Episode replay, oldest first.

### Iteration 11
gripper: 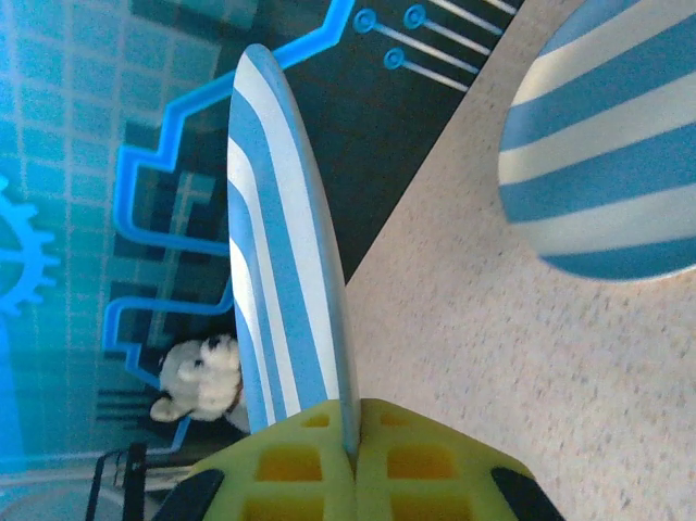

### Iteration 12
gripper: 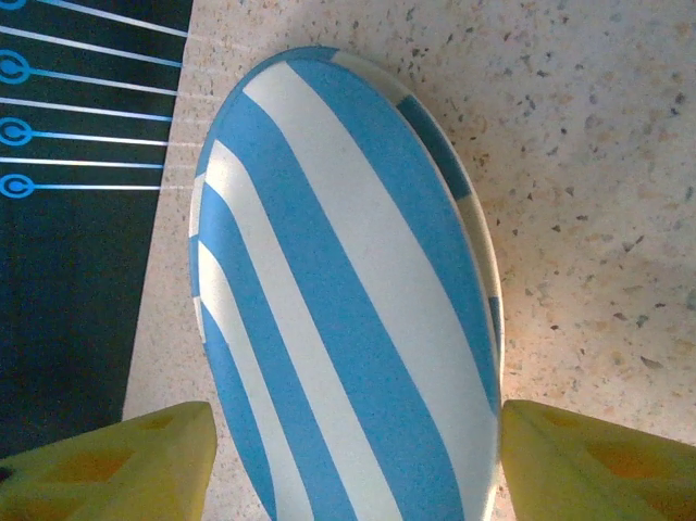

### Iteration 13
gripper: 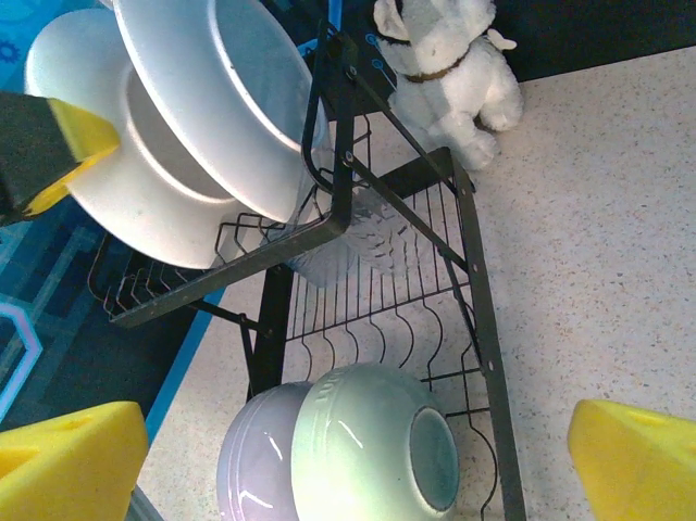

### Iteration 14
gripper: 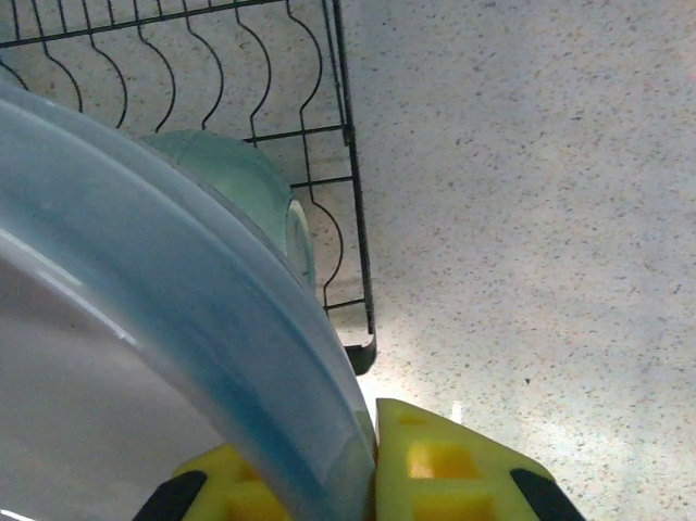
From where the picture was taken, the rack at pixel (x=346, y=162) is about 323 millimetres away.
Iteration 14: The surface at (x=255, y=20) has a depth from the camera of 310 millimetres.
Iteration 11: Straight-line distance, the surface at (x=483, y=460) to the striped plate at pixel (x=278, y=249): 119 millimetres.
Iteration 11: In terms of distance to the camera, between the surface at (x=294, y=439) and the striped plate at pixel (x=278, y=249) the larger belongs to the striped plate at pixel (x=278, y=249).
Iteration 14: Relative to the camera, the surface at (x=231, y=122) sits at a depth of 323 millimetres.
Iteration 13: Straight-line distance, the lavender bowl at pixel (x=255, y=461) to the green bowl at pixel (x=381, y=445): 103 millimetres.
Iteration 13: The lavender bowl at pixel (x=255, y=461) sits 315 millimetres from the camera.
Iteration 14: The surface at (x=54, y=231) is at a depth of 44 millimetres.
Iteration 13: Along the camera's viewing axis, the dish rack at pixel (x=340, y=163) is 267 millimetres out.
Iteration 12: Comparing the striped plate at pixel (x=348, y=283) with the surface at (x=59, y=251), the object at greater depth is the surface at (x=59, y=251).
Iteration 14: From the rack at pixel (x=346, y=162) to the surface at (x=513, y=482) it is 286 millimetres.
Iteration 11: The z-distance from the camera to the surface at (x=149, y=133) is 384 millimetres.
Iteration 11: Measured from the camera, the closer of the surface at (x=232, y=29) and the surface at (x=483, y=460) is the surface at (x=483, y=460).
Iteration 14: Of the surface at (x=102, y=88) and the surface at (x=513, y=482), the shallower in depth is the surface at (x=513, y=482).
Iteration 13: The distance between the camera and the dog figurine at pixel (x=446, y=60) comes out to 431 millimetres.
